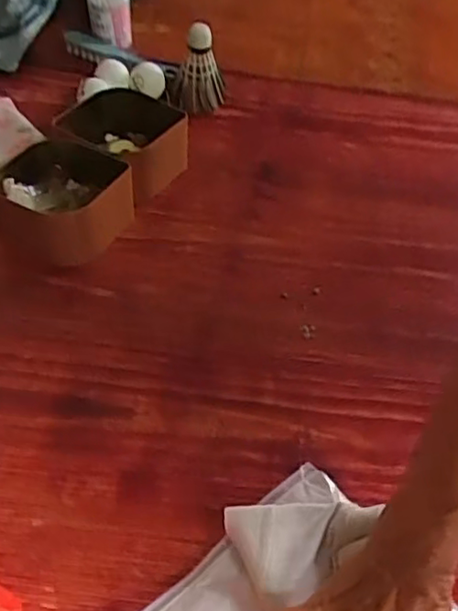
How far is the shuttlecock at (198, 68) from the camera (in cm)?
70.0
